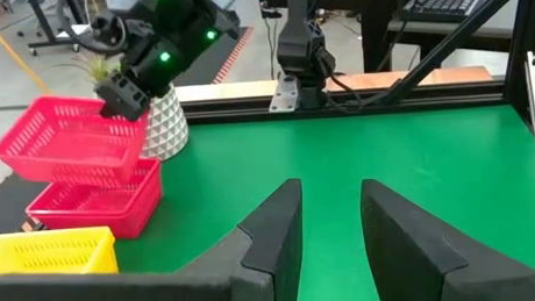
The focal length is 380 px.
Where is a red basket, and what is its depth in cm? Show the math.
Location: (64, 144)
Opposite edges: (65, 182), (72, 97)
Size in the image = √((72 − 65)² + (182 − 97)²) = 85 px
Actual size ≈ 11.1 cm
Depth = focal length × actual size / size in the image = 380 × 11.1 / 85 = 49.6 cm
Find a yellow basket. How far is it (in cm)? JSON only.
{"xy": [75, 251], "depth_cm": 44.6}
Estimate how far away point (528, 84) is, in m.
0.60
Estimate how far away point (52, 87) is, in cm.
317.5
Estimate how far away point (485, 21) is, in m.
0.59
